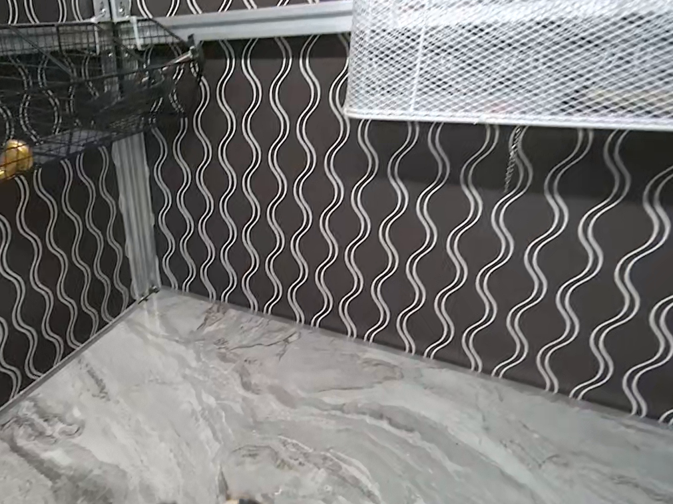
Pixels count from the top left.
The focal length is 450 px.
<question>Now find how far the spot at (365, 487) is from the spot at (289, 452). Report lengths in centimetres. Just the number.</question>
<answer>8.1</answer>
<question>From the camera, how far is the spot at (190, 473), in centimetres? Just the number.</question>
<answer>42.9</answer>
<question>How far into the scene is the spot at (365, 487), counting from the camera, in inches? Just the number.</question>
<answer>17.8</answer>
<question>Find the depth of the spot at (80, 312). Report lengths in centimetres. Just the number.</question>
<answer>64.1</answer>
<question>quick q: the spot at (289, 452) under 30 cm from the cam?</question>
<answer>No</answer>
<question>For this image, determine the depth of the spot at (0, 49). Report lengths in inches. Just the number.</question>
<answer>17.0</answer>
